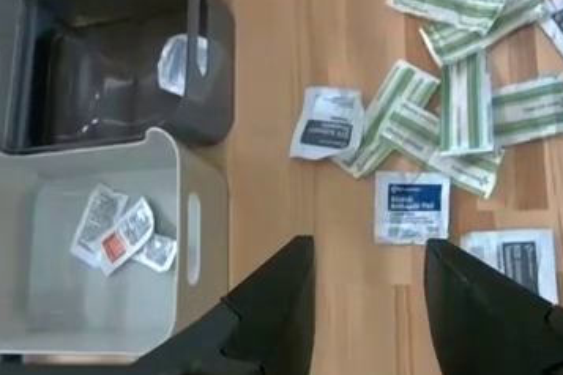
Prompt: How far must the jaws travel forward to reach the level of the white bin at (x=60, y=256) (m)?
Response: 0.267 m

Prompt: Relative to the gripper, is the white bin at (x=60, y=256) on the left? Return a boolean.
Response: true

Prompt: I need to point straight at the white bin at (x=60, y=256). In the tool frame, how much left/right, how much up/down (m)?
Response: 0.229 m to the left, 0.141 m down

